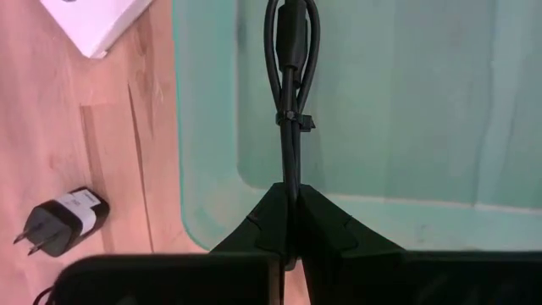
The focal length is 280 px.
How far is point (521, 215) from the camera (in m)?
0.170
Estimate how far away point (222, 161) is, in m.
0.196
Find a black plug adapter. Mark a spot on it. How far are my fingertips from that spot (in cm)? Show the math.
Where the fingertips would meet: at (296, 199), depth ≈ 10.9 cm
Black plug adapter: at (62, 218), depth ≈ 18.6 cm
Ahead = object depth − fingertip depth = 18.6 − 10.9 = 7.7 cm
Right of the fingertips ≈ -15.1 cm
Down from the fingertips ≈ 2.6 cm
Straight-line distance = √(ahead² + right² + down²) = √(7.7² + (-15.1)² + 2.6²) = 17.1 cm
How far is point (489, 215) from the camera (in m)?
0.173
